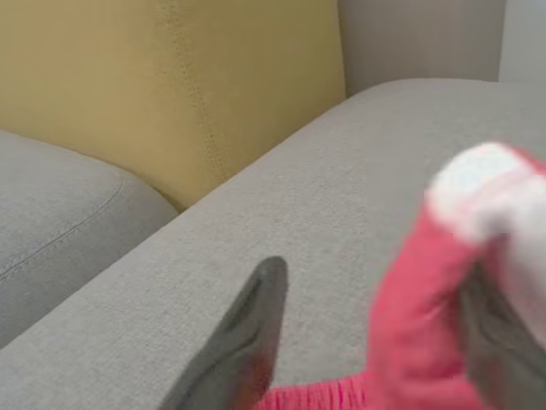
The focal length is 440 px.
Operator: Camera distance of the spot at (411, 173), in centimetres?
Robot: 35
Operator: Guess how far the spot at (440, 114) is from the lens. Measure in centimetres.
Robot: 44
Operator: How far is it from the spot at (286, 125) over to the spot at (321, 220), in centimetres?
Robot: 30
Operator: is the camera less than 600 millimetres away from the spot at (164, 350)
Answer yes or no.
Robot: Yes
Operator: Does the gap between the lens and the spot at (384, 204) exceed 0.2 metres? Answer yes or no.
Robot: Yes
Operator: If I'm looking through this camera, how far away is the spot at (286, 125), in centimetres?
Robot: 60
